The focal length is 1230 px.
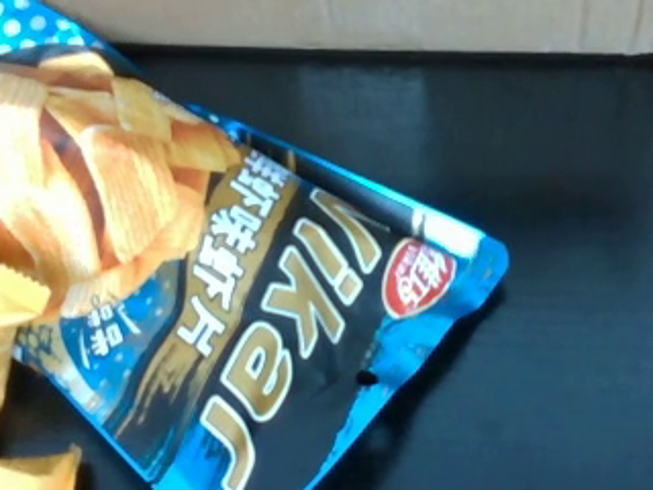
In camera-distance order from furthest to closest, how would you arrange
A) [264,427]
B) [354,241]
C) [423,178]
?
[423,178] > [354,241] > [264,427]

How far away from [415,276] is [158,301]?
0.088m

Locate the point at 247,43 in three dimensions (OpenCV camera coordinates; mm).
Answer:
(-31, -80, 505)

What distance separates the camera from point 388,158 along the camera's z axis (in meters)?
0.474

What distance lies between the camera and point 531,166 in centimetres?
46.7

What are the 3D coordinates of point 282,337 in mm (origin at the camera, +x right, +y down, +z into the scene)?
(-14, 30, 396)

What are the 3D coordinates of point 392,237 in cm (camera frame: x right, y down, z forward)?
(2.3, -0.2, 42.9)

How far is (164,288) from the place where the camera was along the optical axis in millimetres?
407

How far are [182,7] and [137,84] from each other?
0.044m

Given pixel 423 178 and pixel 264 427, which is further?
pixel 423 178

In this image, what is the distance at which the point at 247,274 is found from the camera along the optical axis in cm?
40.1

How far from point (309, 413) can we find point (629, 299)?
0.126m

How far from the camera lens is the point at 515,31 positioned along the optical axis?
47.8 centimetres

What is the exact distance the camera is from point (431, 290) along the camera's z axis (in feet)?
1.389

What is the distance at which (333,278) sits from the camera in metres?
0.412

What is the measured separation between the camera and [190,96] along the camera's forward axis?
1.638 ft

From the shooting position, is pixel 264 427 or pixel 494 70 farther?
pixel 494 70

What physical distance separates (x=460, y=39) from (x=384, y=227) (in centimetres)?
9.6

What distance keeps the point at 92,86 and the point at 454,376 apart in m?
0.166

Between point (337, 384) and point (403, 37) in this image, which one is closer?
point (337, 384)

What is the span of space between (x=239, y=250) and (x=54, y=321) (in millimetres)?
72

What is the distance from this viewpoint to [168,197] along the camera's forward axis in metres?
0.412

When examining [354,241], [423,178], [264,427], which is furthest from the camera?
[423,178]
